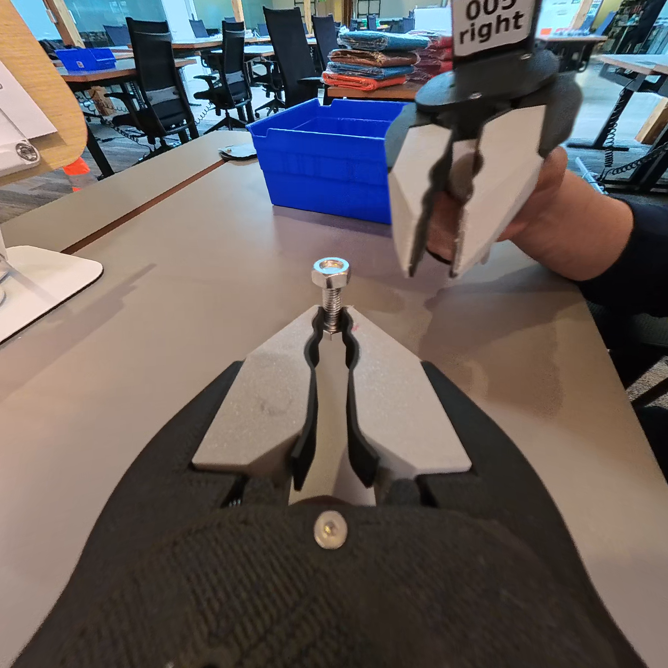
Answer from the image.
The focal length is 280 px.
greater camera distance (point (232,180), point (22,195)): point (22,195)
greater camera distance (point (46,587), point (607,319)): point (607,319)
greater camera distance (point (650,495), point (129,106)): point (129,106)
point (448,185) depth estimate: 177 millimetres
